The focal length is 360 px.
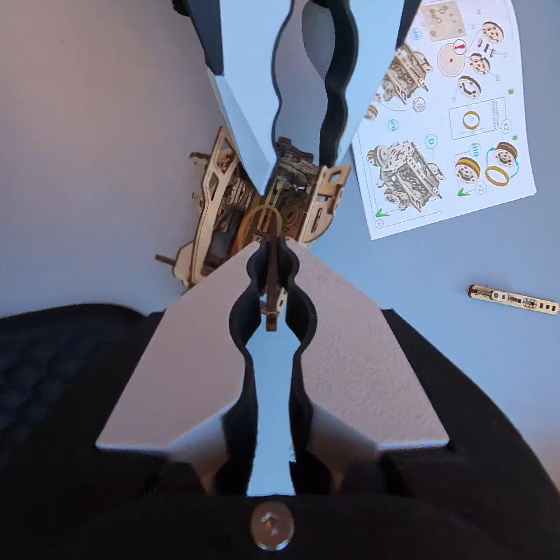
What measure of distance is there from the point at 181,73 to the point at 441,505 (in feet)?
0.816

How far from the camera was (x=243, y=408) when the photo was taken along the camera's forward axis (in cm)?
7.3

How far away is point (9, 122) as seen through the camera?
0.207m

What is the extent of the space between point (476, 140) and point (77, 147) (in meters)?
0.273

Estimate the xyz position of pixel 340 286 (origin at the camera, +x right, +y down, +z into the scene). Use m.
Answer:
(0.017, 0.001, 0.105)

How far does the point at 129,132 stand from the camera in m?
0.221

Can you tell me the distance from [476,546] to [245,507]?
0.102 feet

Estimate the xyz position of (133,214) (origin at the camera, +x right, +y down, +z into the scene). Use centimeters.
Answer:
(-9.2, -4.2, 22.6)

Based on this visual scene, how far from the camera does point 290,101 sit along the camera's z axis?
0.239 meters

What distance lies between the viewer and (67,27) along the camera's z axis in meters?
0.208

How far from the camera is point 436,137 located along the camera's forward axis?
0.260 metres

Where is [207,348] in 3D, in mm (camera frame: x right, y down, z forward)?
(-17, 16, 84)

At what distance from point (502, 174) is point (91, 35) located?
0.295 meters

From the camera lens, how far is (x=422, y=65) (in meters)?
0.248

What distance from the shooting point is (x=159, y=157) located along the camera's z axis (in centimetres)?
22.6

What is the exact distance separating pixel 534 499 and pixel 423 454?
17mm

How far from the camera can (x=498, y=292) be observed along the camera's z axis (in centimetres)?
26.9
